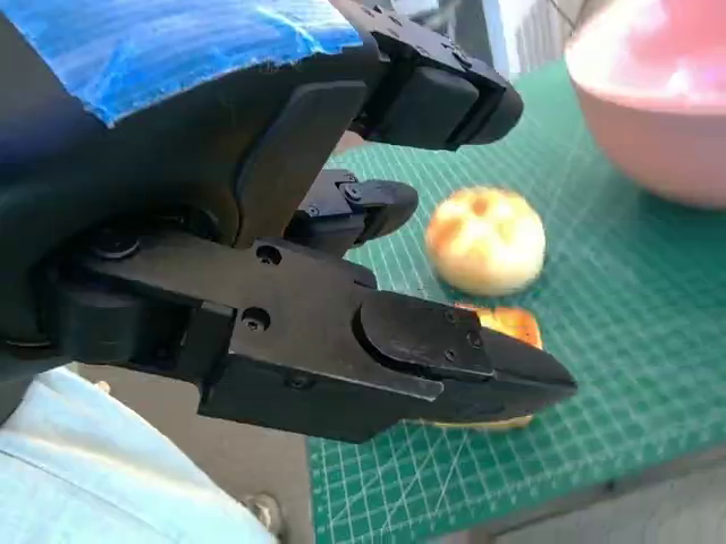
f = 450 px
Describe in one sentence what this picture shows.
A black robotic hand with blue tape on it reaches over a green gridded mat holding a round bun-like item and another bread-like item, with a pink rounded container nearby.
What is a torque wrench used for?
It is used to tighten a bolt or nut to a specific torque.
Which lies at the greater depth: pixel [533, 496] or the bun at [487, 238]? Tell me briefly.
That's the bun at [487, 238].
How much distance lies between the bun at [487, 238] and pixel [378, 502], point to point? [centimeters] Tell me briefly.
16.5 centimetres or so.
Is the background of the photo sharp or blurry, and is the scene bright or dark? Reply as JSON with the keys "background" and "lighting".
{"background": "blurry", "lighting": "bright"}
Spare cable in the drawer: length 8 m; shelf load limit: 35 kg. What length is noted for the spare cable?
8 m
